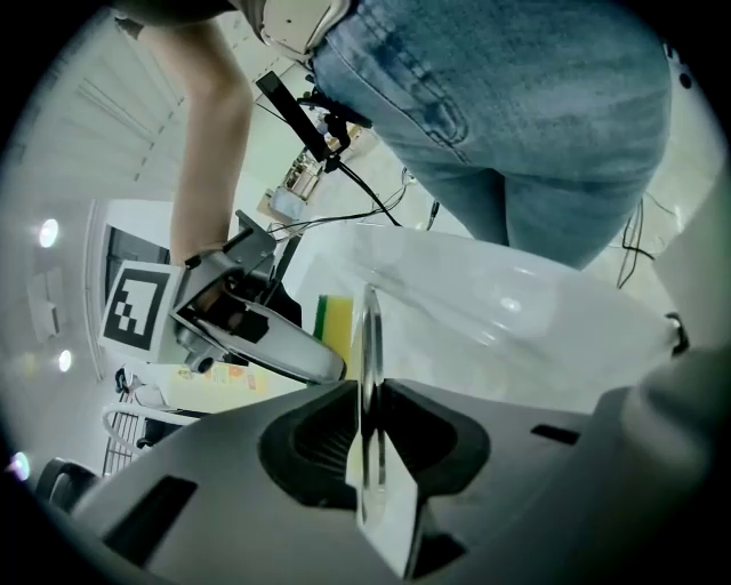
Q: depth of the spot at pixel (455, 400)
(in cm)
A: 5.4 centimeters
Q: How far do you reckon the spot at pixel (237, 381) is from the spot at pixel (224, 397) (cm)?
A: 4.5 centimeters
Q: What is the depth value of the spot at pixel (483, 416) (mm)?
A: 39 millimeters
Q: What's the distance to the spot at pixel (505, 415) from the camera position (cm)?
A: 3.6 centimeters
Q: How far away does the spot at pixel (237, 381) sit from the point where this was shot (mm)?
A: 270 millimeters
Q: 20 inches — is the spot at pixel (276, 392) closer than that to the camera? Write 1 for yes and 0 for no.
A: 1
